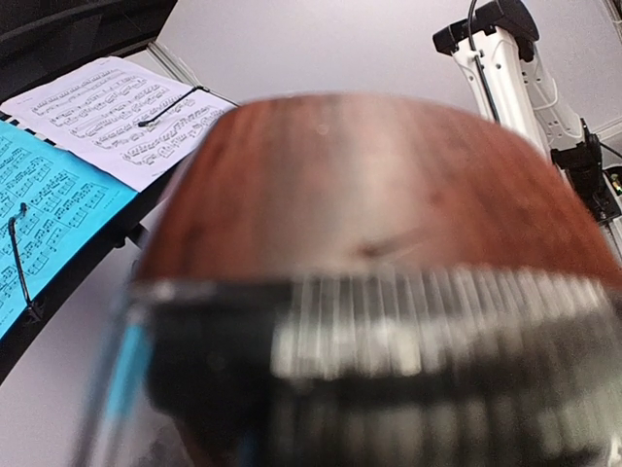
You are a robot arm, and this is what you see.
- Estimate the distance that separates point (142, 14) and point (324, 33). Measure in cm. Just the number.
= 307.7
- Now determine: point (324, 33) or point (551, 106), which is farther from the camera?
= point (324, 33)
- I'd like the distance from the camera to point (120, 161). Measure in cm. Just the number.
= 26.0
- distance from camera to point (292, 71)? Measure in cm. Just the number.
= 76.3
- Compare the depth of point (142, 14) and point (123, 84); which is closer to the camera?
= point (123, 84)
